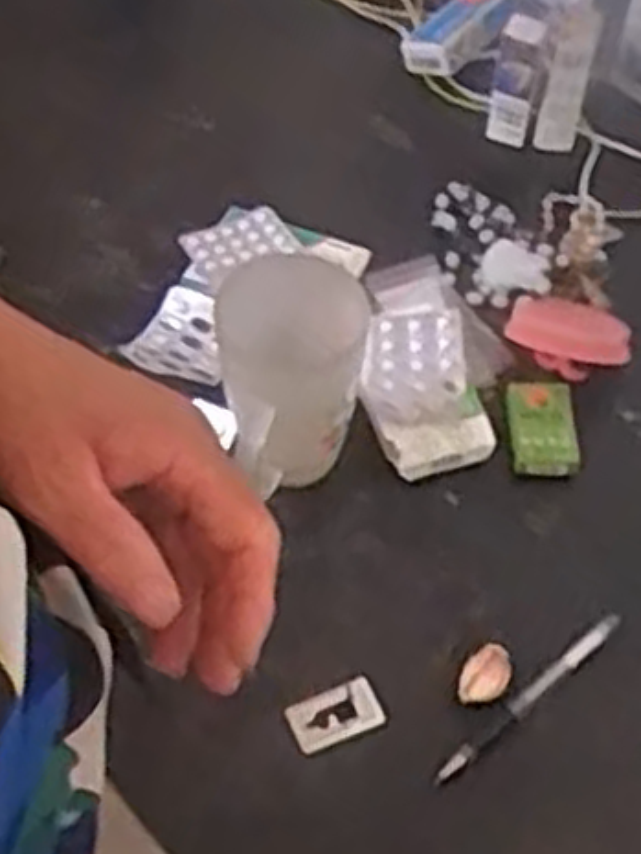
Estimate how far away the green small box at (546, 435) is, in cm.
76.8
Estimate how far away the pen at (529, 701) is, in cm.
66.4
